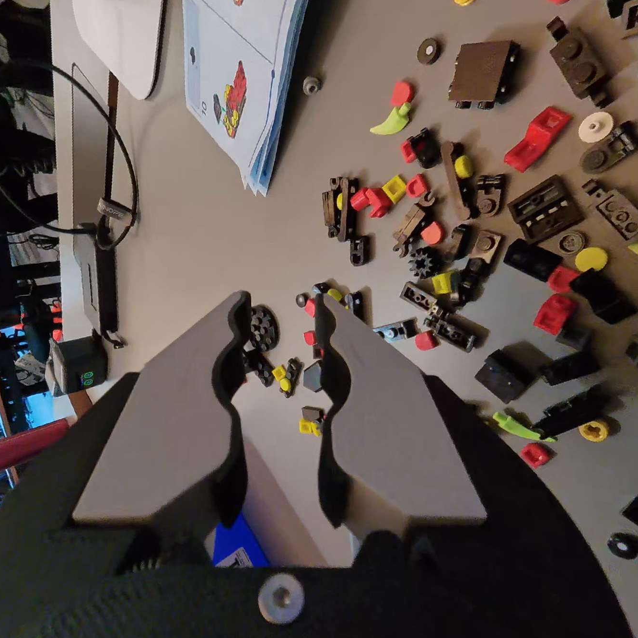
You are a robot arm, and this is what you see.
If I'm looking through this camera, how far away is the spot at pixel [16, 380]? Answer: About 2231mm.
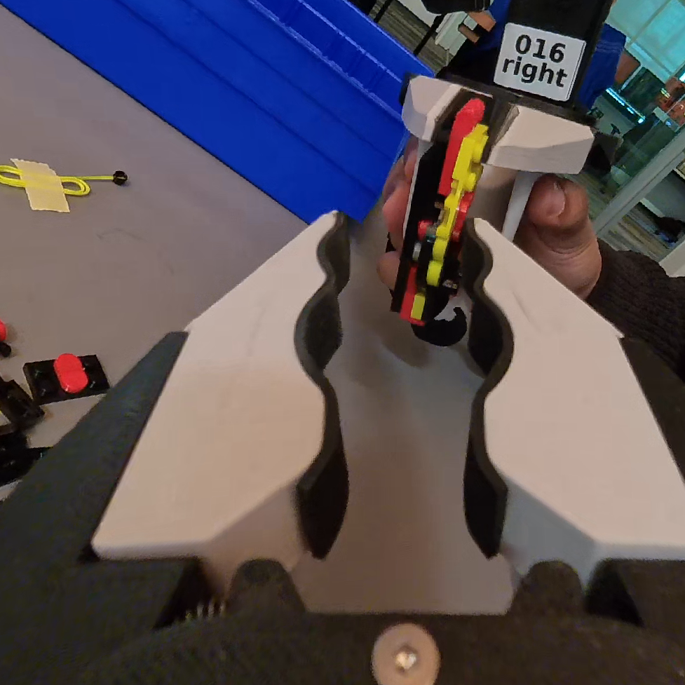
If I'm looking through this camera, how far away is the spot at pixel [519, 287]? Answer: About 102mm.
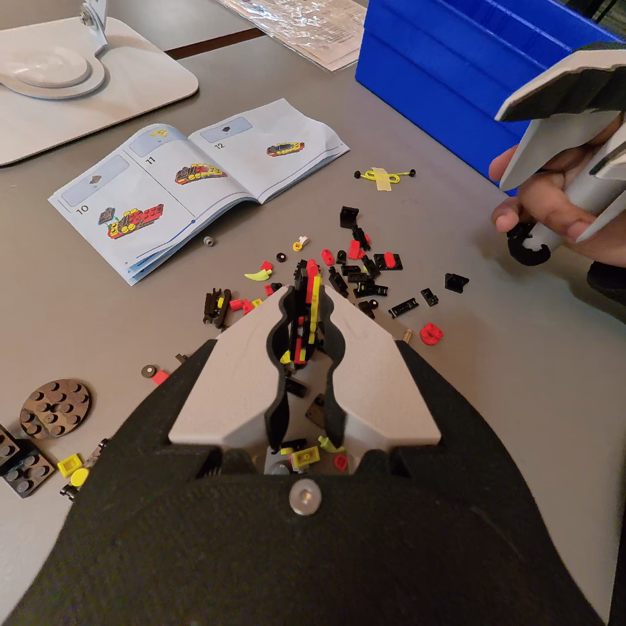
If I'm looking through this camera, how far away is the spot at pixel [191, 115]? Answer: About 277mm.
